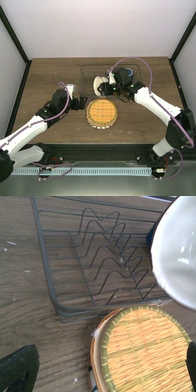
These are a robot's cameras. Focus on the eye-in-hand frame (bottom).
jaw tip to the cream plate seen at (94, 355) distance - 147 millimetres.
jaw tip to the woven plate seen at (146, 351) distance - 193 millimetres.
